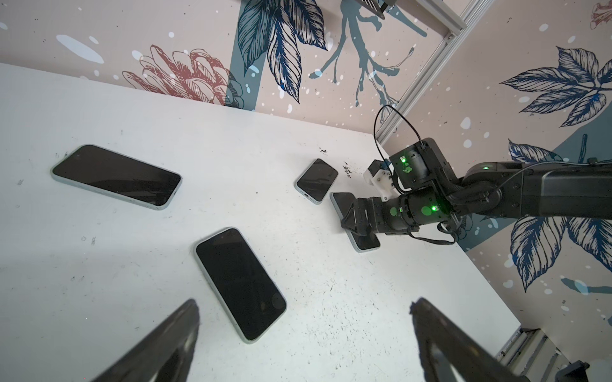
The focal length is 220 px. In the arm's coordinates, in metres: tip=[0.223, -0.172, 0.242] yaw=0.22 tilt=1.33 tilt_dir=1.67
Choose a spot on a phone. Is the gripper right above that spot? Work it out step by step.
Phone: pixel (94, 169)
Where the gripper would land: below the image
Offset right in the image ~ -0.244 m
Offset up in the image ~ 0.219 m
Image right, in the arm's axes = (cos(yaw), sin(yaw)) = (cos(0.22), sin(0.22)) = (0.976, 0.218)
Image up, in the arm's axes = (-sin(yaw), cos(yaw)) = (-0.218, 0.976)
Move = offset right * image right + offset up * image up = -0.244 * (0.976, 0.218) + 0.219 * (-0.218, 0.976) = (-0.286, 0.161) m
Target = tip + move = (0.223, -0.172) + (-0.286, 0.161) = (-0.063, -0.011) m
Length of the move = sqrt((-0.286)**2 + 0.161**2) = 0.328 m
Lined up (within 0.02 m)? 0.328 >= 0.02, so no
